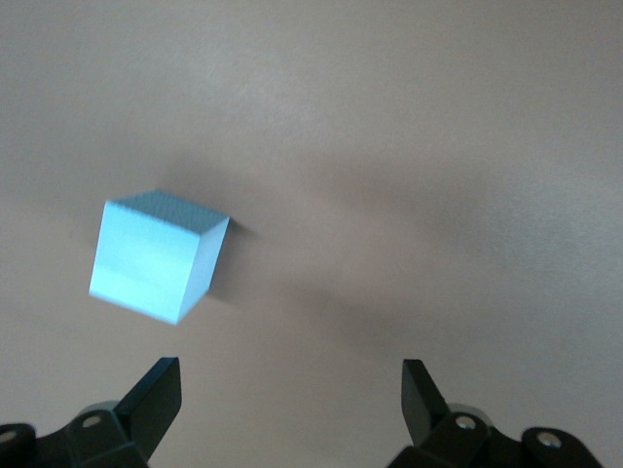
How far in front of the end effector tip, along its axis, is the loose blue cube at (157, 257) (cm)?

I'd say 6.5 cm.

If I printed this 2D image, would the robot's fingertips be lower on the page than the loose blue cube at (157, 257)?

Yes.

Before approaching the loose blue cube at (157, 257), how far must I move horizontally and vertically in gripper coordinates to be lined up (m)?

The alignment correction needed for the loose blue cube at (157, 257) in the gripper's own frame is 0.084 m to the left and 0.045 m up.

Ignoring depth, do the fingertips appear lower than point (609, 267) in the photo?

Yes.

